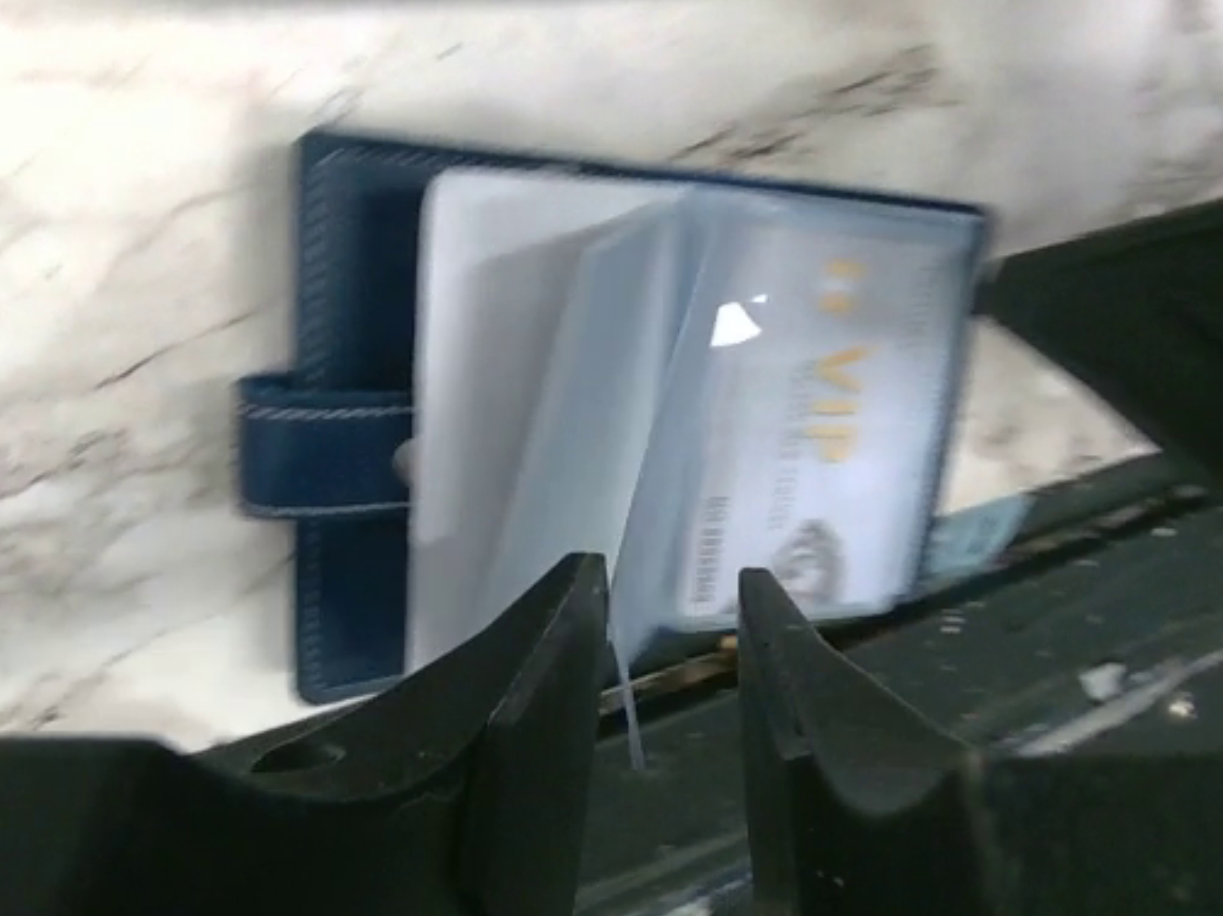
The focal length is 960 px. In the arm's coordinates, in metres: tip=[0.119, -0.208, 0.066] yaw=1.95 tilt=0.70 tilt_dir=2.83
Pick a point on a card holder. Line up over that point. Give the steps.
Card holder: pixel (325, 422)
Going straight down, the gripper lands at: (555, 489)
Error right in the picture ≈ -0.041 m
Error up in the picture ≈ 0.021 m
Picture right, in the arm's axes = (cos(yaw), sin(yaw)) = (cos(1.95), sin(1.95)) = (-0.370, 0.929)
Picture up, in the arm's axes = (-sin(yaw), cos(yaw)) = (-0.929, -0.370)
Move = error right × picture right + error up × picture up = -0.041 × (-0.370, 0.929) + 0.021 × (-0.929, -0.370) = (-0.004, -0.046) m
Goal = tip + move = (0.119, -0.208) + (-0.004, -0.046) = (0.115, -0.254) m
Length of the move = √((-0.004)² + (-0.046)²) = 0.046 m
Lined up before the move (within 0.02 m)? 0.046 ≥ 0.02, so no
